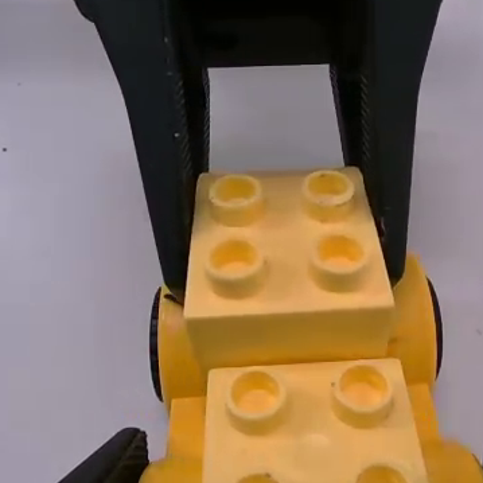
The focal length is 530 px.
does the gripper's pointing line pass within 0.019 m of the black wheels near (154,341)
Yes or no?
No.
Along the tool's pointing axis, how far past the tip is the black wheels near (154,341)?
About 20 mm.
